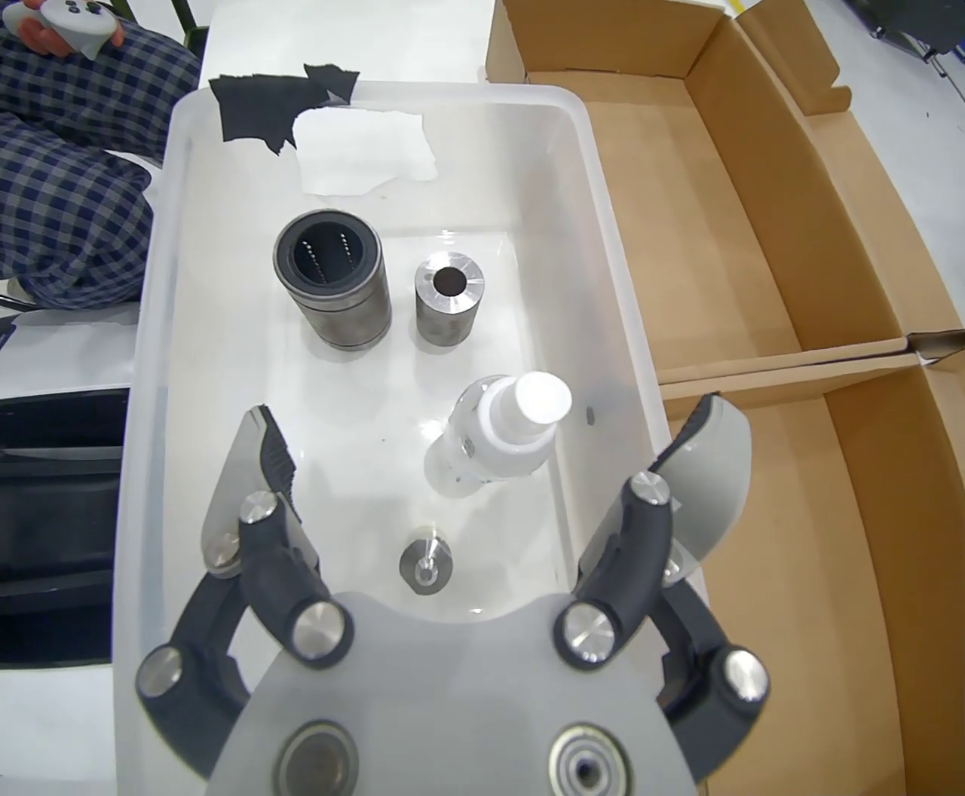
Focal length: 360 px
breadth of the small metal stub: 24 mm
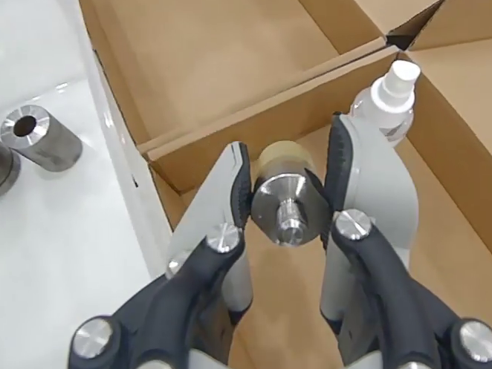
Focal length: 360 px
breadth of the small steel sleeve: 38 mm
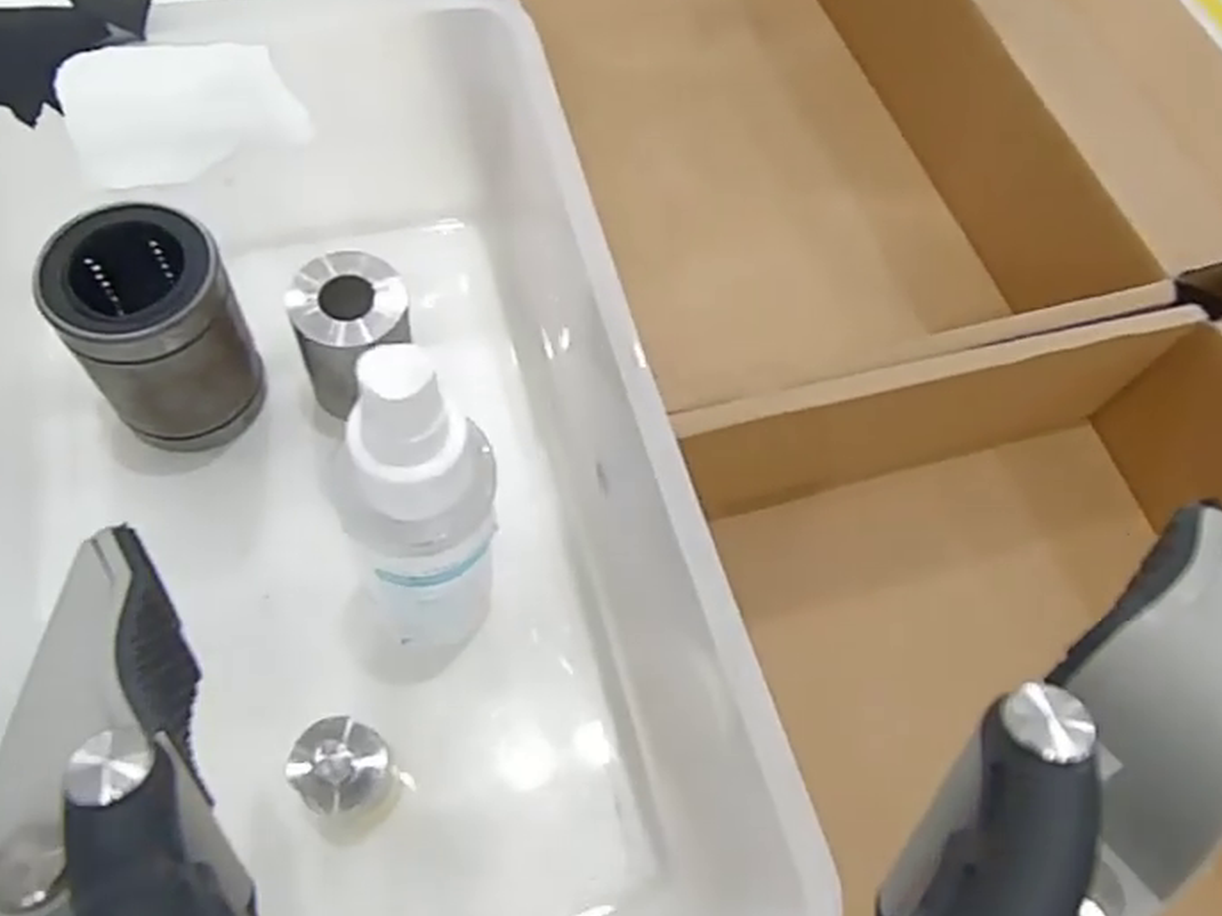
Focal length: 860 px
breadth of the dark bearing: 51 mm
